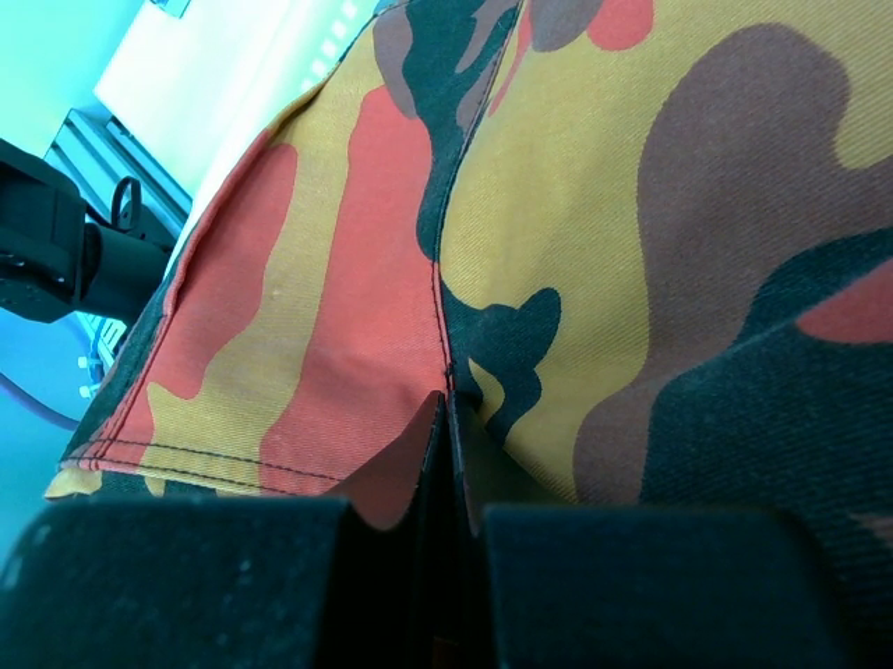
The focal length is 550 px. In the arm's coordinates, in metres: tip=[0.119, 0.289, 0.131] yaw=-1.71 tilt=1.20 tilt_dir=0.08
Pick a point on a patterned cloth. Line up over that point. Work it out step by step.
Patterned cloth: pixel (627, 211)
Going straight down, the gripper lands at: (448, 400)
Gap right in the picture ≈ 0.056 m
Gap up in the picture ≈ 0.031 m
Picture right, in the arm's axes = (cos(yaw), sin(yaw)) = (cos(-1.71), sin(-1.71)) = (-0.139, -0.990)
Picture up, in the arm's axes = (-sin(yaw), cos(yaw)) = (0.990, -0.139)
Move = gap right * picture right + gap up * picture up = 0.056 * (-0.139, -0.990) + 0.031 * (0.990, -0.139) = (0.023, -0.060) m
Target = tip + move = (0.119, 0.289) + (0.023, -0.060) = (0.142, 0.229) m
Length of the move = sqrt(0.023^2 + (-0.060)^2) = 0.064 m
Lined up before moving (within 0.02 m)? 0.064 >= 0.02, so no
